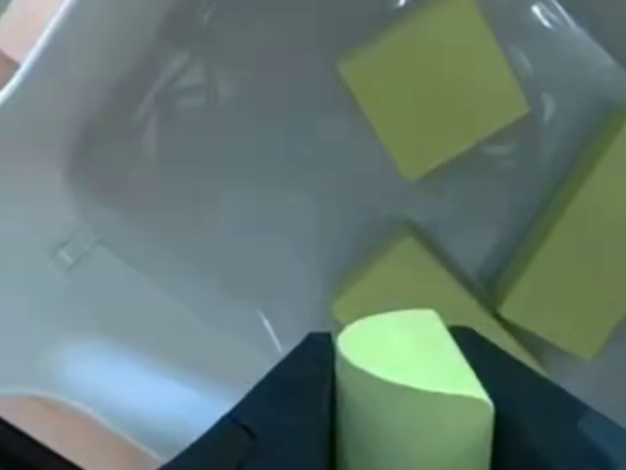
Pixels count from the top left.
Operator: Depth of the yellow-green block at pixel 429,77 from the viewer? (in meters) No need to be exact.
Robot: approximately 0.14 meters
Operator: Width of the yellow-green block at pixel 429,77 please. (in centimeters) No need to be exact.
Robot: approximately 3 centimeters
